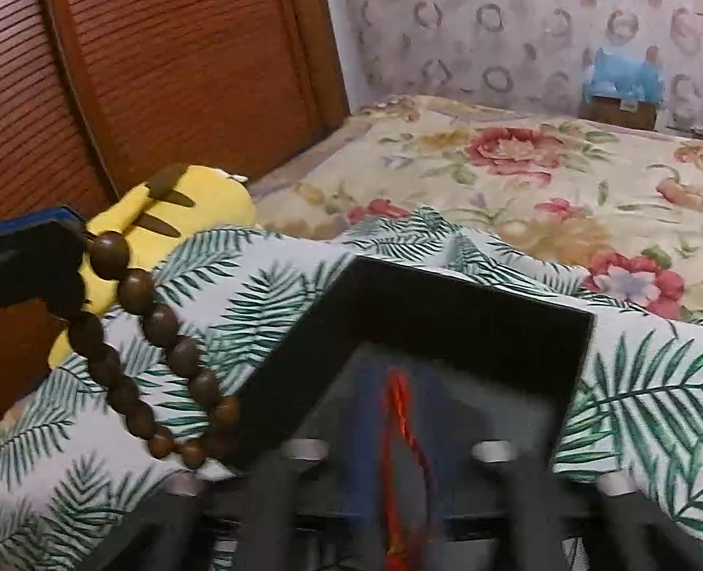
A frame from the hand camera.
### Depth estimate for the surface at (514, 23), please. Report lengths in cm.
147.1 centimeters

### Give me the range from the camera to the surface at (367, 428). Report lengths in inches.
3.8 inches

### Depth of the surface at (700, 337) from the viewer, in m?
0.169 meters

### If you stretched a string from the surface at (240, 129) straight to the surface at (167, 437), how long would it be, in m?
1.074 meters

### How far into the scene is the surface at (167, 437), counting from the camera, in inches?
4.7 inches

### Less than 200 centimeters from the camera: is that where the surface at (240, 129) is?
yes

